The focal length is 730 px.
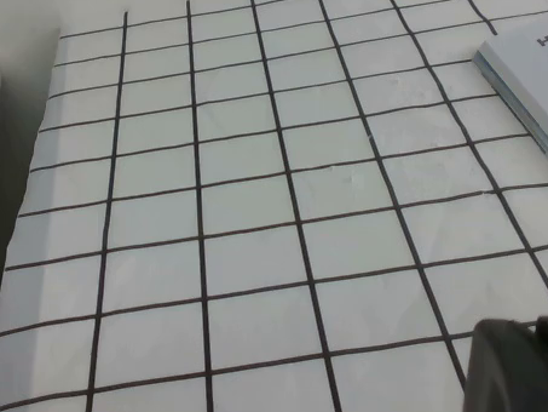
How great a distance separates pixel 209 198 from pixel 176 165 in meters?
0.036

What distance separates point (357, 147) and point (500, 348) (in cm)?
29.9

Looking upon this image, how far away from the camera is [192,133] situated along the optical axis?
42.0 centimetres

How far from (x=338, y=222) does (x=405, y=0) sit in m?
0.225

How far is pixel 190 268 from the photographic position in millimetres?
340

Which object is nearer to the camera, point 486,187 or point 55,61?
point 486,187

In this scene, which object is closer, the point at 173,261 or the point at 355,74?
the point at 173,261

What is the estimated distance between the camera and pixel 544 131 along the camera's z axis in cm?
37.9

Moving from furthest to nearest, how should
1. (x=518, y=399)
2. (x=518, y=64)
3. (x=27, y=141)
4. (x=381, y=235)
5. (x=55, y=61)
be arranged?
1. (x=27, y=141)
2. (x=55, y=61)
3. (x=518, y=64)
4. (x=381, y=235)
5. (x=518, y=399)

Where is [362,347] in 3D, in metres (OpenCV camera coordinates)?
(0.035, 0.057, 0.299)

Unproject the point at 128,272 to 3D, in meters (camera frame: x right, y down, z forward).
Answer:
(-0.068, 0.031, 0.343)

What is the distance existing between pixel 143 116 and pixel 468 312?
0.228 metres

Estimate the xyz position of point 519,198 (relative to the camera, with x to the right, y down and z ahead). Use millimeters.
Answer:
(116, -4, 353)

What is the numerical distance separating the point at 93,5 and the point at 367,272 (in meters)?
0.319

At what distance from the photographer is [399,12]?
0.498 m

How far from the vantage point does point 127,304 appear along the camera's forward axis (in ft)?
1.074

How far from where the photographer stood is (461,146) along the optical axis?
38.7 centimetres

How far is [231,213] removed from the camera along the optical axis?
1.201 ft

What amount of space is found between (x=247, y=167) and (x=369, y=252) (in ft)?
0.295

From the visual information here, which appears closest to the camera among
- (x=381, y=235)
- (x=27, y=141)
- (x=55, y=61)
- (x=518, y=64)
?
(x=381, y=235)

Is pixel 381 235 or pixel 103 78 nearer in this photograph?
pixel 381 235

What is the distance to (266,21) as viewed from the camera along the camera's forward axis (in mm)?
511

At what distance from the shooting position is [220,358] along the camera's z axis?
30.1 centimetres
